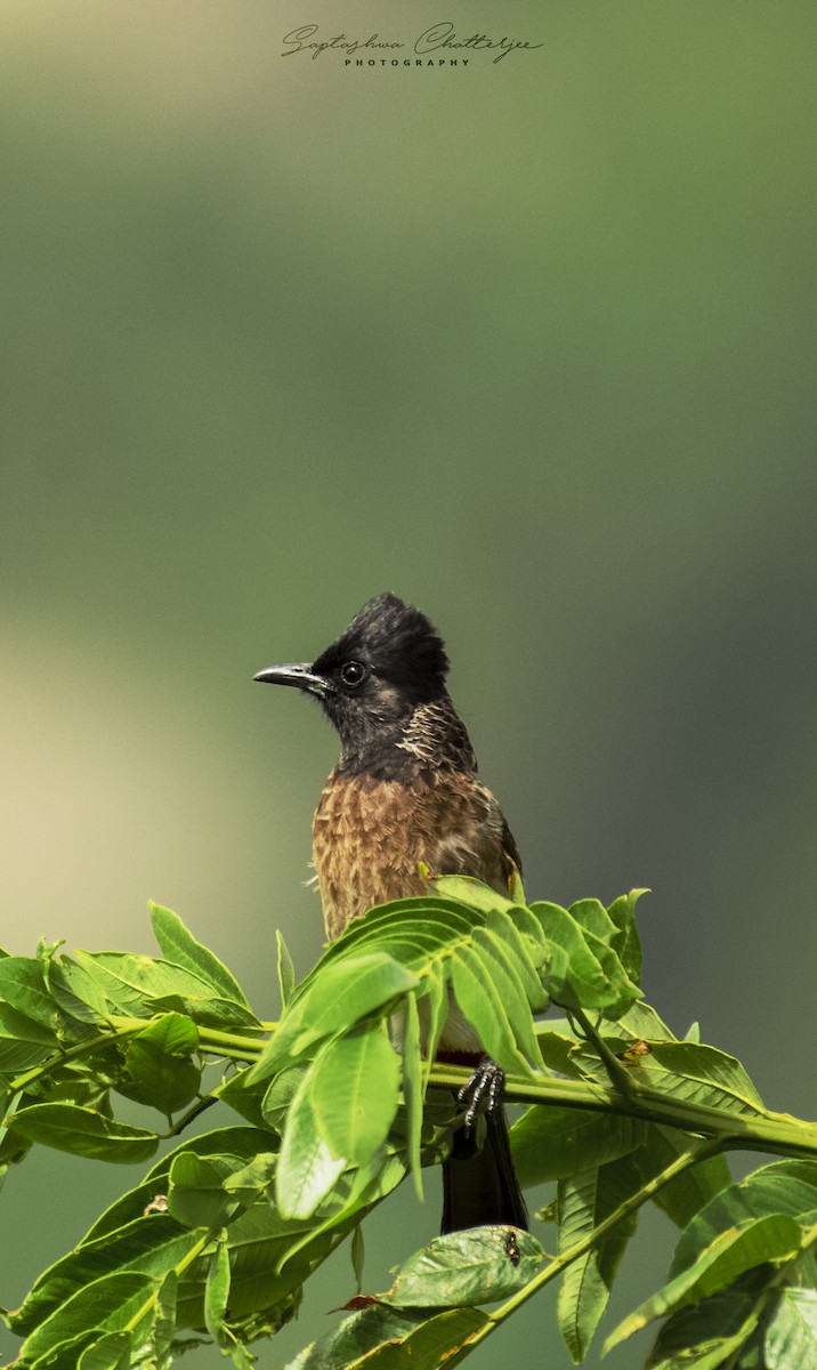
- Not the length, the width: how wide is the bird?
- 5.0 centimetres wide.
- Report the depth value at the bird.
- It's 54.7 centimetres away.
